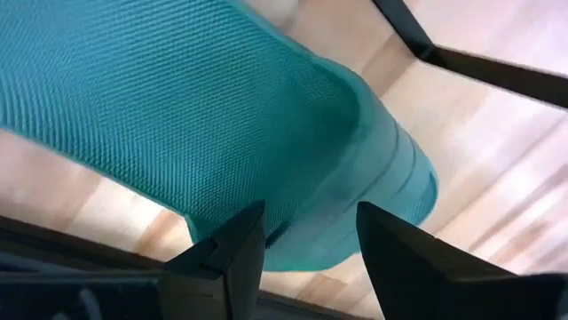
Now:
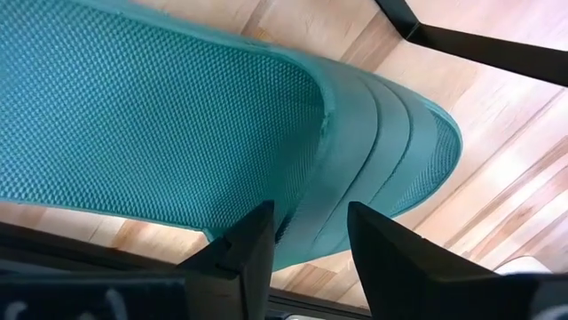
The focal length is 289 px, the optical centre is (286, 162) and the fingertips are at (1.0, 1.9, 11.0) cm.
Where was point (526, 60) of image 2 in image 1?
[534, 84]
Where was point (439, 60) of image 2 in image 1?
[452, 81]
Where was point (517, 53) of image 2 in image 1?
[525, 77]
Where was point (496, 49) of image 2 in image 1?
[507, 73]
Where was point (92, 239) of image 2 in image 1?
[117, 243]
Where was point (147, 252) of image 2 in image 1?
[167, 257]
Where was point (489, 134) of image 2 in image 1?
[502, 150]
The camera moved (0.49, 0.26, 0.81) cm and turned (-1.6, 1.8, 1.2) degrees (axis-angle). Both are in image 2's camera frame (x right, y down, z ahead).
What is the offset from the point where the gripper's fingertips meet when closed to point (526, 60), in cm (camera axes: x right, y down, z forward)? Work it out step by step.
Match in image 1: (534, 84)
Lens distortion: small, but there's too little parallax to triangulate reliably
Depth by eye: about 10.1 cm
Right of the camera: about 8.5 cm
Down from the camera: about -3.7 cm
From the fingertips = (right, down, depth) - fingertips = (8.5, -3.7, 10.1) - (1.0, 1.9, 11.0) = (7.5, -5.6, -0.9) cm
Between the fingers? no
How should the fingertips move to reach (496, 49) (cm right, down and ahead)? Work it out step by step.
Match in image 1: (507, 73)
Lens distortion: small
Corrected for the turn = (507, 73) rotated by (1.6, -1.8, -1.2) degrees = (493, 62)
Disparity in y = 62 - 49 = 13 px
Pixels from centre = 62 - 162 = -100 px
Depth = (focal length * move down - pixels from centre * move ahead) / disparity = (289 * 0.26 - (-100) * 0.81) / 13 = (75.14 - (-81)) / 13 = 156.14 / 13 = 12.0 cm
Right of the camera: about 8.9 cm
Down from the camera: about -4.8 cm
From the fingertips = (right, down, depth) - fingertips = (8.9, -4.8, 12.0) - (1.0, 1.9, 11.0) = (7.9, -6.7, 1.0) cm
Between the fingers? no
